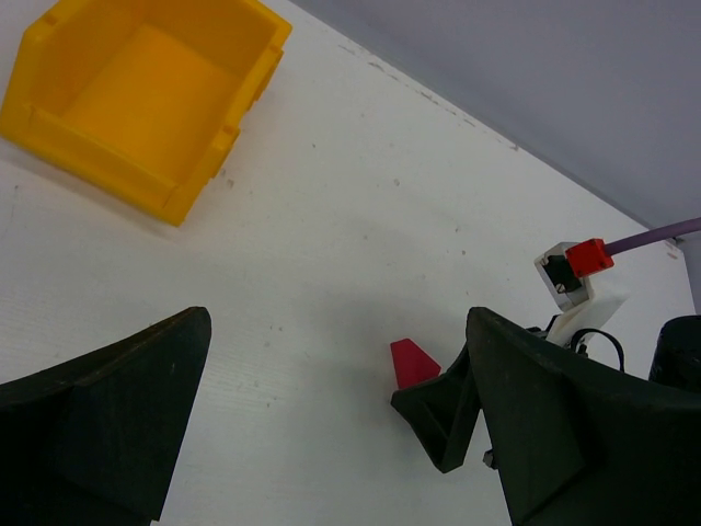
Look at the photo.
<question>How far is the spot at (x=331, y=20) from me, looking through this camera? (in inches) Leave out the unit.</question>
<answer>19.2</answer>
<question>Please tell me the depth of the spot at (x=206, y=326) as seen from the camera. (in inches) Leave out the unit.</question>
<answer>5.8</answer>
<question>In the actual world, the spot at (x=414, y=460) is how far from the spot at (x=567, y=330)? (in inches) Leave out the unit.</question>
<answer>7.1</answer>
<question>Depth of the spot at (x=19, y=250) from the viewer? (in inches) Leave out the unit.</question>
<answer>10.5</answer>
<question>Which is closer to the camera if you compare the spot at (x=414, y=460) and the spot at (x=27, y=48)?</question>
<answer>spot at (x=27, y=48)</answer>
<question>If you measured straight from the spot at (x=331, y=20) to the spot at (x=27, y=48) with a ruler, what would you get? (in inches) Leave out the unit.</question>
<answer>13.2</answer>
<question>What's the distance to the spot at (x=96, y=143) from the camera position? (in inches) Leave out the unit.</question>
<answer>10.6</answer>
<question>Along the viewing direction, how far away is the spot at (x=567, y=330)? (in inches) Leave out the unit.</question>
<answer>11.0</answer>
